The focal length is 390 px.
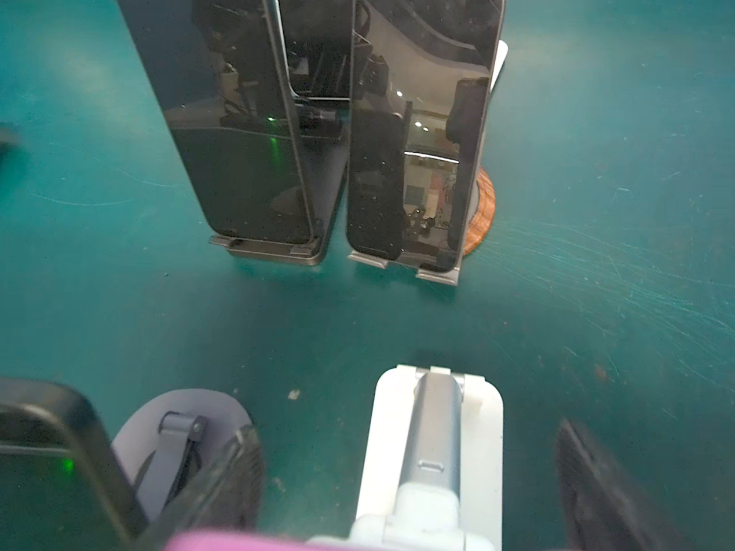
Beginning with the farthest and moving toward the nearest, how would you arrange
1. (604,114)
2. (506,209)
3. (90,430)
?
(604,114) > (506,209) > (90,430)

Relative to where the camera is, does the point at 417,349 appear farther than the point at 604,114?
No

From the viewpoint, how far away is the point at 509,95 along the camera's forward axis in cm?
30.6

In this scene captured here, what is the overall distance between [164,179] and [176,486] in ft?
0.687

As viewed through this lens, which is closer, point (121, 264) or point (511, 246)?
point (511, 246)

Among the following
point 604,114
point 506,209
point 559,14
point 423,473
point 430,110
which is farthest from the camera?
point 559,14

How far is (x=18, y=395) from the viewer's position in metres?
0.113

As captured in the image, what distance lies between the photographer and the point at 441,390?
187 mm

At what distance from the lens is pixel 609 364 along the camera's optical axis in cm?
21.3

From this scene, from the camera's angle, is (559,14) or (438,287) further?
(559,14)

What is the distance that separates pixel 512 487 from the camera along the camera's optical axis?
199 mm

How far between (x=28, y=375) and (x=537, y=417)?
299 mm

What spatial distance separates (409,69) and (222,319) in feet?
0.597

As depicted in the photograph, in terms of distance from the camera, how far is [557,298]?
23.2cm

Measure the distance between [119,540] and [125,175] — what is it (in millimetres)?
267

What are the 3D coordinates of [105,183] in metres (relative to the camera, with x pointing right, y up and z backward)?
(-0.209, 0.071, -0.325)

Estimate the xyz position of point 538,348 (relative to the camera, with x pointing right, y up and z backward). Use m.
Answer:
(0.099, -0.038, -0.223)

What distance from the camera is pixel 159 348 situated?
10.16 inches

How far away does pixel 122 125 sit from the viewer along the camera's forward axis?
0.353m

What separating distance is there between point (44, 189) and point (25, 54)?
21.0cm

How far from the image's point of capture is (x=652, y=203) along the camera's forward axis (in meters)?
0.247

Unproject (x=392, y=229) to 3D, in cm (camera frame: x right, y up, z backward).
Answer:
(1.6, 2.7, -23.0)

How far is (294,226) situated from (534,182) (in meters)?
0.170
